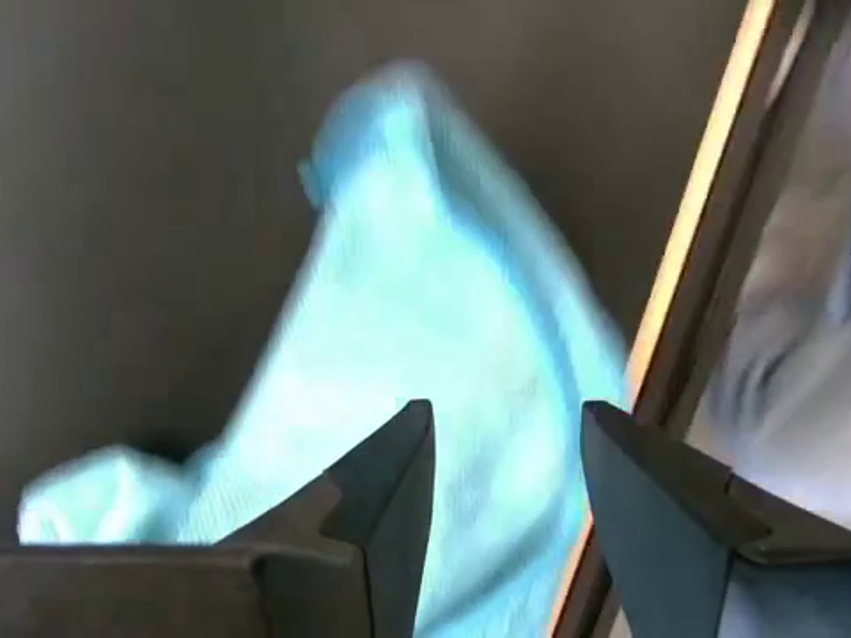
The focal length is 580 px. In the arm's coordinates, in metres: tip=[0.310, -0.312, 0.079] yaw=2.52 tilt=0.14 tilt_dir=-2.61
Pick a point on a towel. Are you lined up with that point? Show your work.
Towel: at (399, 319)
Where the gripper would land: (478, 336)
Error right in the picture ≈ -0.023 m
Error up in the picture ≈ 0.005 m
Picture right, in the arm's axes = (cos(yaw), sin(yaw)) = (cos(2.52), sin(2.52)) = (-0.813, 0.582)
Picture up, in the arm's axes = (-sin(yaw), cos(yaw)) = (-0.582, -0.813)
Move = error right × picture right + error up × picture up = -0.023 × (-0.813, 0.582) + 0.005 × (-0.582, -0.813) = (0.016, -0.017) m
Goal = tip + move = (0.310, -0.312) + (0.016, -0.017) = (0.326, -0.329) m
Length of the move = √(0.016² + (-0.017)²) = 0.023 m
Lined up (within 0.02 m)? 0.023 ≥ 0.02, so no
